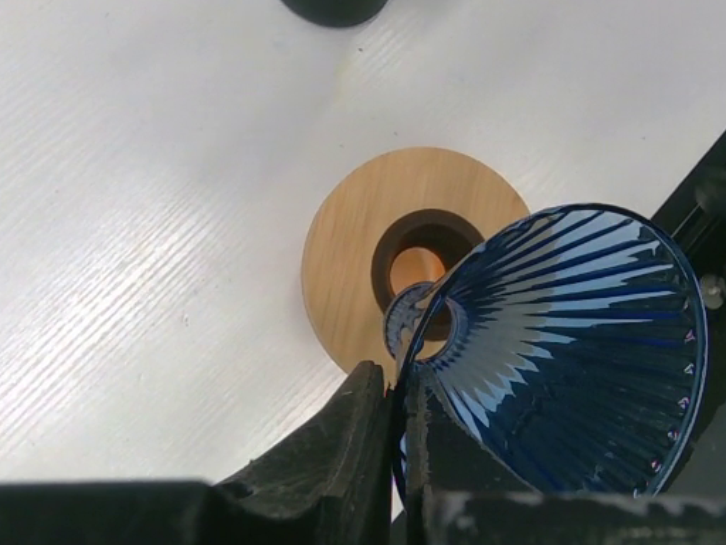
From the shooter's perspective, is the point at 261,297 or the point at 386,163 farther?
the point at 261,297

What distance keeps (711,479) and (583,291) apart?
423mm

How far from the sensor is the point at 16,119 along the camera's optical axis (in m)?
0.381

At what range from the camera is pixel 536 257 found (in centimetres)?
16.1

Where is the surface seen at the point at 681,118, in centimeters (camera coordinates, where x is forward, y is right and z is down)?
(49.5, 26.5, -12.9)

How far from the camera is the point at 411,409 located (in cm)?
10.9

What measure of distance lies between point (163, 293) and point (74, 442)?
102 millimetres

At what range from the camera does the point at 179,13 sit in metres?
0.406

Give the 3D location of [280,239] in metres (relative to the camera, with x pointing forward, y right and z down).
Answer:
(0.412, -0.053, -0.021)

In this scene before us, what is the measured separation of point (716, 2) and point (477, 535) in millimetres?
615

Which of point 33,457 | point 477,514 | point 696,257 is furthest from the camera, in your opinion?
point 696,257

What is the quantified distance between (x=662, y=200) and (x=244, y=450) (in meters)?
0.376

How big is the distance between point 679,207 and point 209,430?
15.86 inches

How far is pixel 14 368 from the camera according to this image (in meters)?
0.373

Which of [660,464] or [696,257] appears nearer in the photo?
[660,464]

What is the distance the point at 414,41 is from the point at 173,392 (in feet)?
0.945

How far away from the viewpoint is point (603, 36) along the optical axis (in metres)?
0.480

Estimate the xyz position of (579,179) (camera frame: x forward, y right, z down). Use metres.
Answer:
(0.468, 0.168, -0.072)

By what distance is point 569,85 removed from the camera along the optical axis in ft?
1.543

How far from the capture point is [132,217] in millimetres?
392

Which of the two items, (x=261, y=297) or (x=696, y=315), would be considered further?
(x=261, y=297)

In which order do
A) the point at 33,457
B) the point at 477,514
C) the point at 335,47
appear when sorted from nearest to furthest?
1. the point at 477,514
2. the point at 33,457
3. the point at 335,47

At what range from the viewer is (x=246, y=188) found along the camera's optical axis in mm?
409
